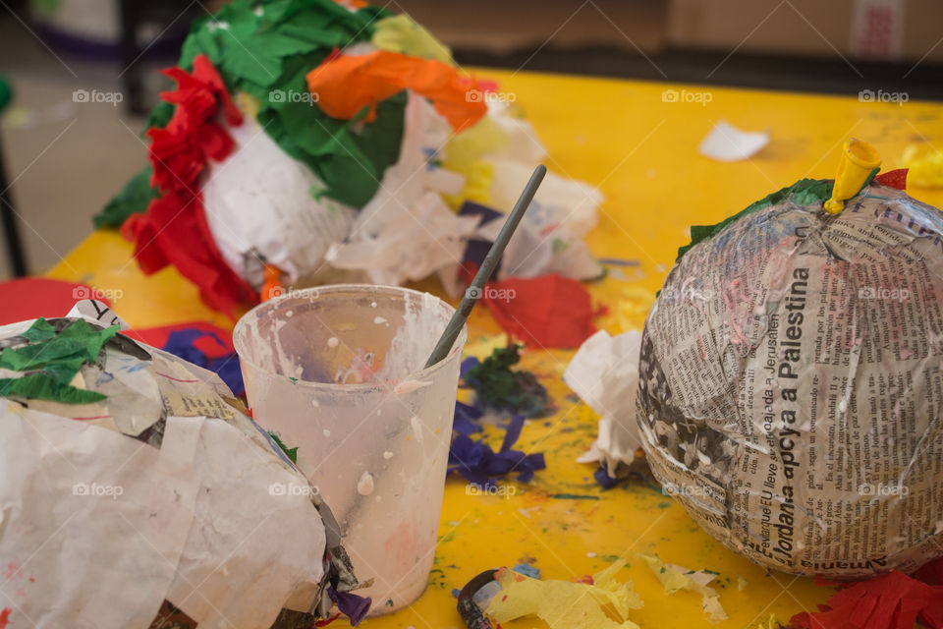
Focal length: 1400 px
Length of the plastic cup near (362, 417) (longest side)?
~125 millimeters.
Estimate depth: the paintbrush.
~541 millimeters.
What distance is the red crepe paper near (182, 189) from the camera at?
~768 millimeters.
